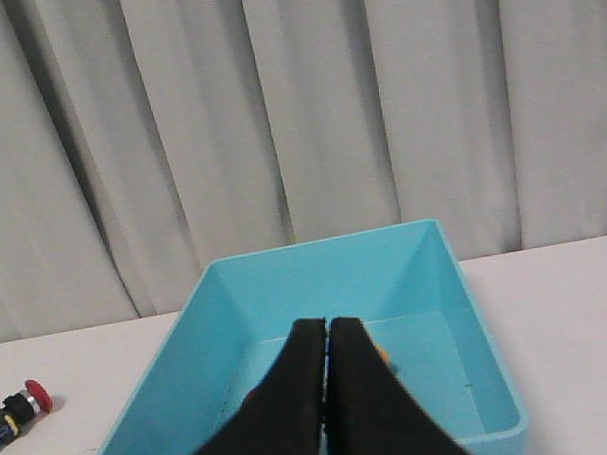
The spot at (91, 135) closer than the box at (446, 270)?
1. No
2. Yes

1.

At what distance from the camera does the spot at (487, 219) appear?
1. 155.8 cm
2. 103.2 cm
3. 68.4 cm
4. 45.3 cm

3.

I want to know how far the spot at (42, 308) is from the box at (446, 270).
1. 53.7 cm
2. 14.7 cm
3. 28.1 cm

1.

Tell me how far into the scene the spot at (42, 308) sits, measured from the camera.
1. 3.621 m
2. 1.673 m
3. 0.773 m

3.

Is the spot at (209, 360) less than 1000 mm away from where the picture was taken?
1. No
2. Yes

2.

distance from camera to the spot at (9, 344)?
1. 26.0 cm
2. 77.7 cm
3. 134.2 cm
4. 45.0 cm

2.

